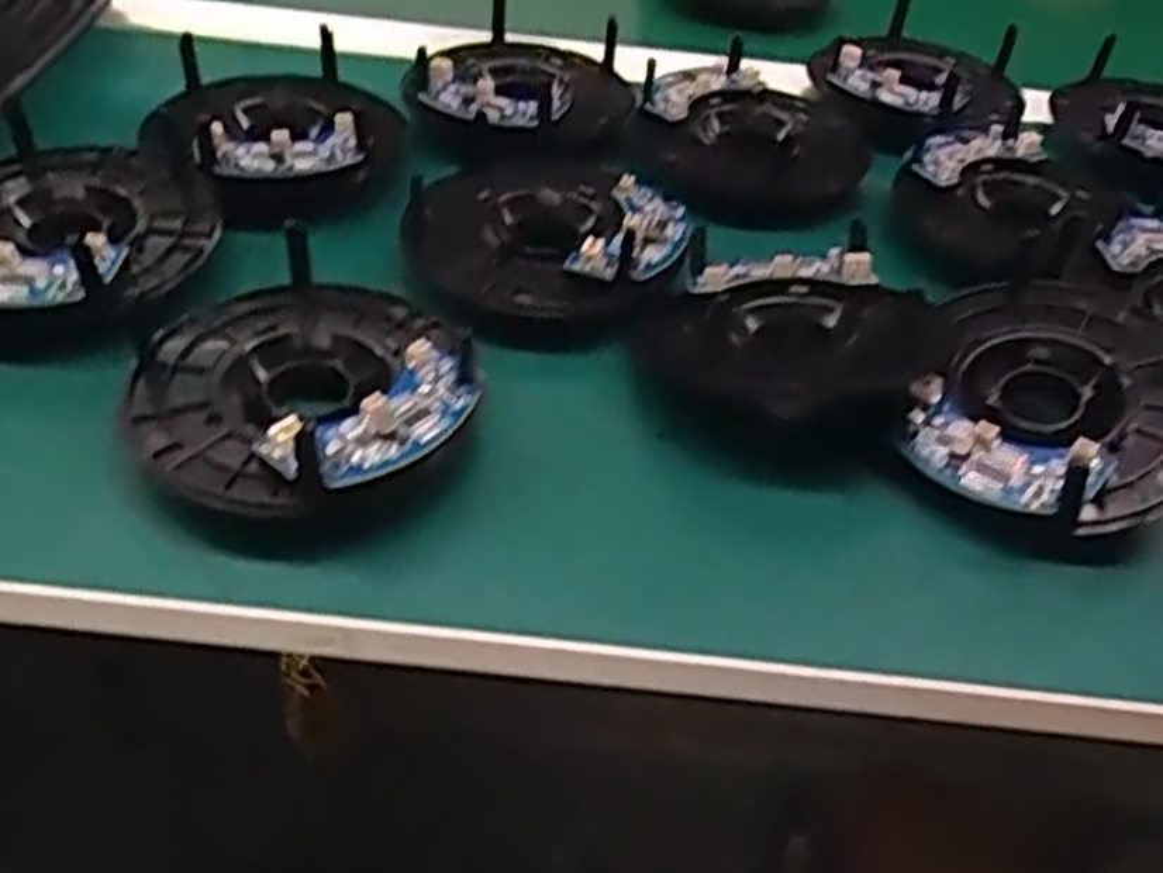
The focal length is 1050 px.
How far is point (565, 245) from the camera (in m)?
0.368
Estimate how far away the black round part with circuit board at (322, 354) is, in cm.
31.0
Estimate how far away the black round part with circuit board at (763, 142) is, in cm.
44.8
